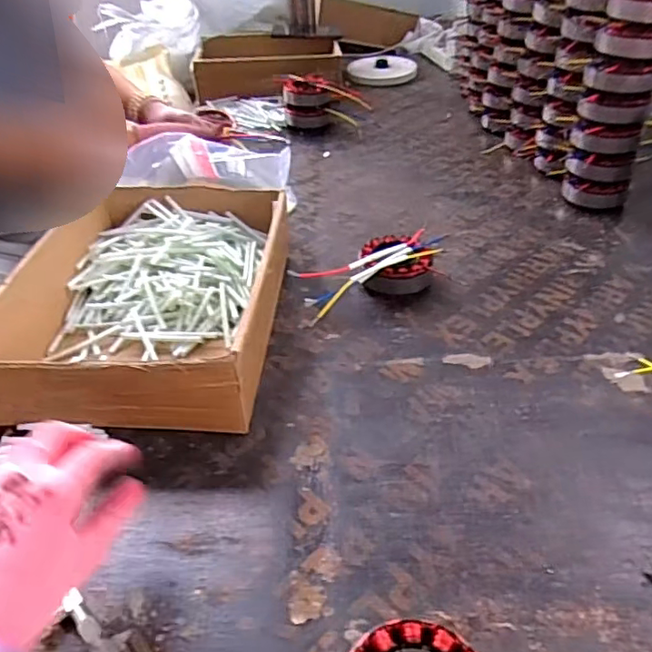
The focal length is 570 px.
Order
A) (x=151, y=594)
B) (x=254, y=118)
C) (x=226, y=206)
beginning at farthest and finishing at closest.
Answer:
(x=254, y=118) > (x=226, y=206) > (x=151, y=594)

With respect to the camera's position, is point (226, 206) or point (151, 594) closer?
point (151, 594)

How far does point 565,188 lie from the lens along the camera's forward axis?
0.81 m

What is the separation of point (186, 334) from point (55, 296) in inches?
5.93

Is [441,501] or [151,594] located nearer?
[151,594]

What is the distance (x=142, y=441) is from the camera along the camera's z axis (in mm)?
498

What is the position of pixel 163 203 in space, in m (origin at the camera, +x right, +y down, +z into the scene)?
(-0.198, -0.148, 0.690)

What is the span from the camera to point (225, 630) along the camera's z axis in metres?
0.38

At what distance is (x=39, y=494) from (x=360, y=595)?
0.716ft

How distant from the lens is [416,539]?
42.0 cm

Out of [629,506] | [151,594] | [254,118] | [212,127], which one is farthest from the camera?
[254,118]

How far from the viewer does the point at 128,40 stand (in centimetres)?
136.6

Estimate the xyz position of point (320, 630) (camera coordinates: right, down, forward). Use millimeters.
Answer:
(-4, 199, 371)

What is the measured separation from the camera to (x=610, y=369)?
554 millimetres

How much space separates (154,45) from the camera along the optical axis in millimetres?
1302

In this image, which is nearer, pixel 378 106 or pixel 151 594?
pixel 151 594

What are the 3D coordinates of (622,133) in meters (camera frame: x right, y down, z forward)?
(0.384, -0.249, 0.735)

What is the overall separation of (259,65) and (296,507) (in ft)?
3.10

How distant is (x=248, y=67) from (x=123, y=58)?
16.86 inches

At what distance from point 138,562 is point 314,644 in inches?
5.49

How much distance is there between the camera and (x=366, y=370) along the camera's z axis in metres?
0.56

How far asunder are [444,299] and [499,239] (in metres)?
0.16

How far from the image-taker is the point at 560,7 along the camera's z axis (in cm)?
76.6
